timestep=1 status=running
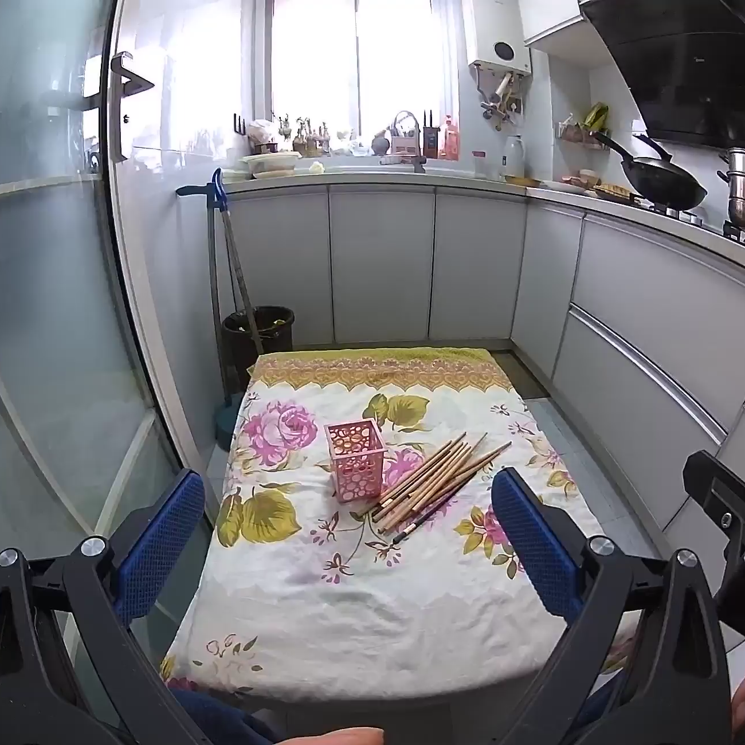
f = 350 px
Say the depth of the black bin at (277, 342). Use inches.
Close to 44.6 inches.
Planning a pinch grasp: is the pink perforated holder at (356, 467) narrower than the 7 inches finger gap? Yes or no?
Yes.
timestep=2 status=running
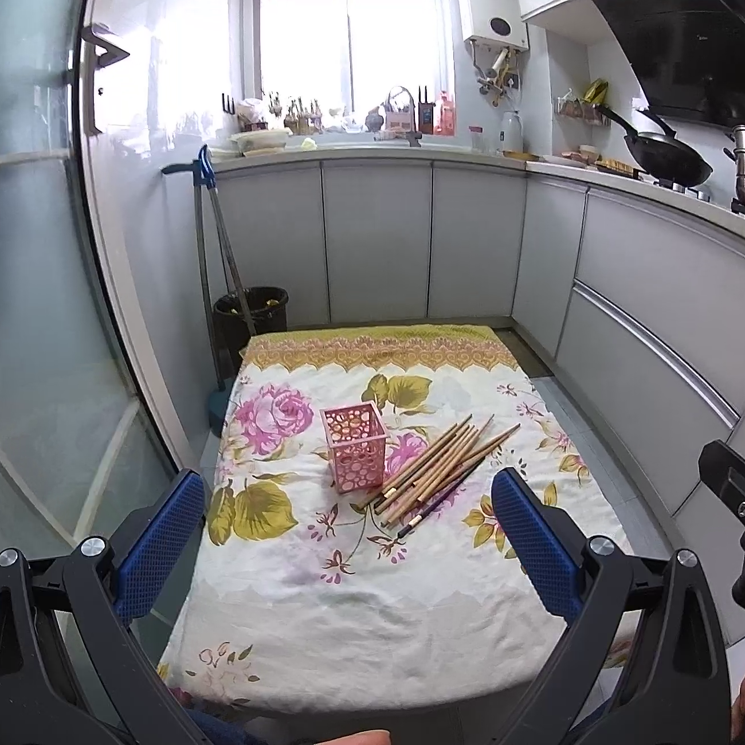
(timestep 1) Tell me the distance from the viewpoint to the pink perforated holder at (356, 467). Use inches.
Around 18.8 inches.
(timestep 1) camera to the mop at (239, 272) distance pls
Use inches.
Estimated at 34.8 inches.
